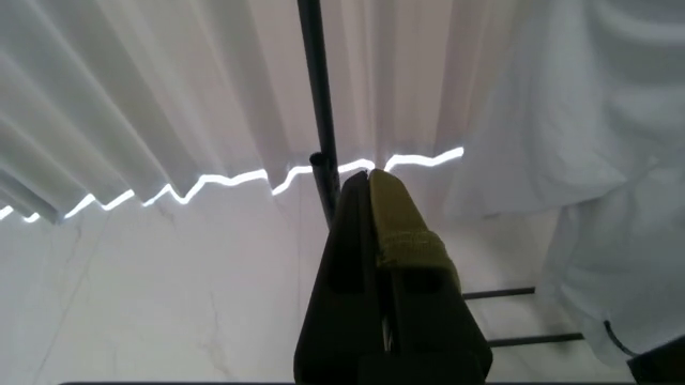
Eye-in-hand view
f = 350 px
**Question:** What depth does the camera see the point at x=142, y=60 at?
**Answer:** 42 inches

**Question:** Farther one, the point at x=269, y=296 or the point at x=557, y=143?
**Answer:** the point at x=269, y=296

**Question:** Distance of the point at x=478, y=40 from camera < 100 inches? Answer yes or no.
**Answer:** yes

**Question:** What distance is the point at x=632, y=48 from the camera at?
**Answer:** 16 inches

**Question:** Which is farther from the spot the photo was taken from, the point at x=254, y=352 or the point at x=535, y=153?
**Answer:** the point at x=254, y=352

